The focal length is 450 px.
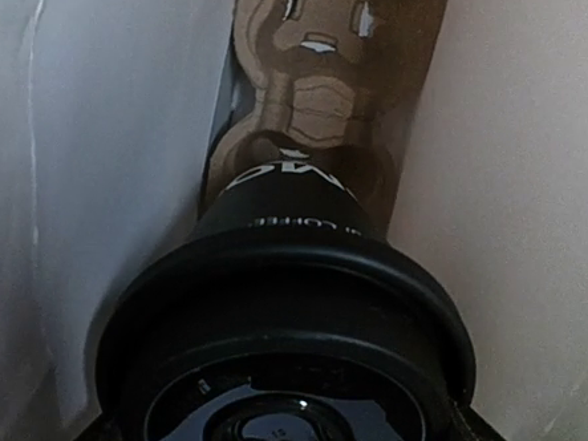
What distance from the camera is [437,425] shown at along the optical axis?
3.13 inches

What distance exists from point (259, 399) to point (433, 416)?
0.033 metres

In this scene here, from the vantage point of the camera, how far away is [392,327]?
7.8 centimetres

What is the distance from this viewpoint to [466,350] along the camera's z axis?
8.8cm

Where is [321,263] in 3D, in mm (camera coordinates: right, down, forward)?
(5, 8, 81)

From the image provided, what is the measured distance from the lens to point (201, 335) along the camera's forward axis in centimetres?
7.3

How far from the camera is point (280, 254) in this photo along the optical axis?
8.0 centimetres

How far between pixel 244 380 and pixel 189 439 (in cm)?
2.0

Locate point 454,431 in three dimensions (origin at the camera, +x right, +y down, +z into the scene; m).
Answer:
(0.032, 0.041, 0.078)

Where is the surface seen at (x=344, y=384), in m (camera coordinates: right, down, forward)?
(0.009, 0.029, 0.077)

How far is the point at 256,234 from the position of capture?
0.083 meters

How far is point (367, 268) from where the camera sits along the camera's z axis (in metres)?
0.082

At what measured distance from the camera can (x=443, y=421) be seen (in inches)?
3.11

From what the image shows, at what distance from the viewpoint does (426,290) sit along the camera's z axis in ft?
0.275

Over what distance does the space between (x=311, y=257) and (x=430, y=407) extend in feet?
0.121
